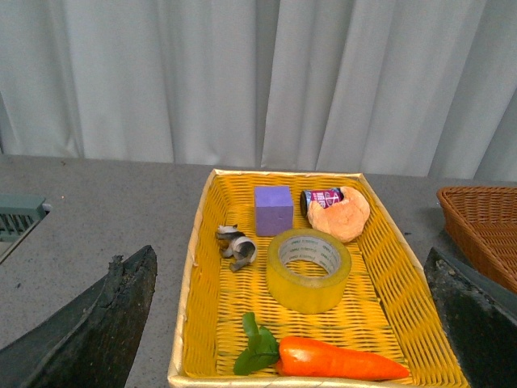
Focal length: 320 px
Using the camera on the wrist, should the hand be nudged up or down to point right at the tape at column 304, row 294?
down

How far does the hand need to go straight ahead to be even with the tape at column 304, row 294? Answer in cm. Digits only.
19.8

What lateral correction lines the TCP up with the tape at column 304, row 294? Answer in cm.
4.5 right

